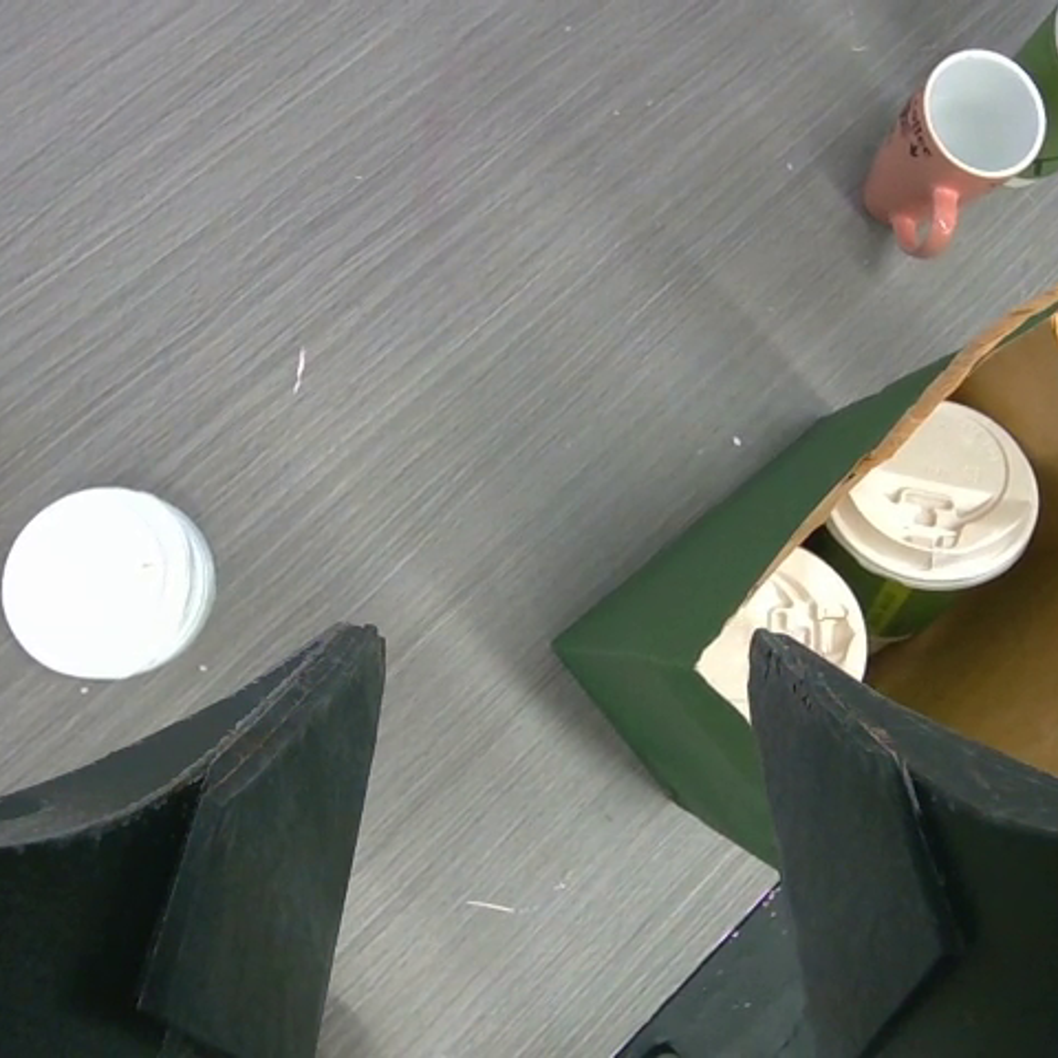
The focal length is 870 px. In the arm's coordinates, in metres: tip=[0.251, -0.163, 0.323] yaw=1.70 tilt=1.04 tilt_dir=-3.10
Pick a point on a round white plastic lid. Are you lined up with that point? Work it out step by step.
Round white plastic lid: at (106, 578)
Where the gripper would land if it went straight down: (478, 657)
Gap right in the picture ≈ -0.173 m
Gap up in the picture ≈ 0.035 m
Picture right, in the arm's axes = (cos(yaw), sin(yaw)) = (cos(1.70), sin(1.70)) = (-0.129, 0.992)
Picture up, in the arm's axes = (-sin(yaw), cos(yaw)) = (-0.992, -0.129)
Move = gap right × picture right + gap up × picture up = -0.173 × (-0.129, 0.992) + 0.035 × (-0.992, -0.129) = (-0.012, -0.176) m
Goal = tip + move = (0.251, -0.163) + (-0.012, -0.176) = (0.239, -0.339) m
Distance to move = √((-0.012)² + (-0.176)²) = 0.176 m
Lined up (within 0.02 m)? 0.176 ≥ 0.02, so no
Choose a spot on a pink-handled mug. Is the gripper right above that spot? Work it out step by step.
Pink-handled mug: at (968, 131)
Where the gripper would land if it went straight down: (478, 657)
Gap right in the picture ≈ 0.247 m
Gap up in the picture ≈ 0.274 m
Picture right, in the arm's axes = (cos(yaw), sin(yaw)) = (cos(1.70), sin(1.70)) = (-0.129, 0.992)
Picture up, in the arm's axes = (-sin(yaw), cos(yaw)) = (-0.992, -0.129)
Move = gap right × picture right + gap up × picture up = 0.247 × (-0.129, 0.992) + 0.274 × (-0.992, -0.129) = (-0.304, 0.210) m
Goal = tip + move = (0.251, -0.163) + (-0.304, 0.210) = (-0.053, 0.047) m
Distance to move = √((-0.304)² + 0.210²) = 0.369 m
Lined up (within 0.02 m)? 0.369 ≥ 0.02, so no
